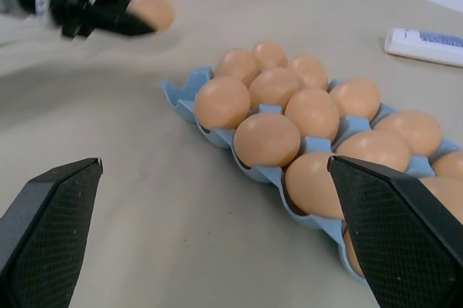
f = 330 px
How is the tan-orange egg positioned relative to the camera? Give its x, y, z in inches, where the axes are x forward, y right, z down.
(10.2, 3.5, -1.0)

